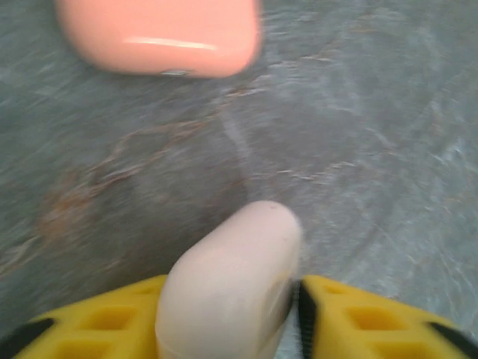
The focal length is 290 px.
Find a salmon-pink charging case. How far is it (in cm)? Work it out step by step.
Location: (187, 37)
Edge pixels: (69, 38), (259, 38)
Span in pixels = 259 - 69 = 190 px
True span ~ 5.9 cm
Depth = focal length * true span / span in pixels = 290 * 5.9 / 190 = 9.0 cm
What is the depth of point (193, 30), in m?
0.086
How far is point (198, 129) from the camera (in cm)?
10.5
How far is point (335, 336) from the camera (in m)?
0.060
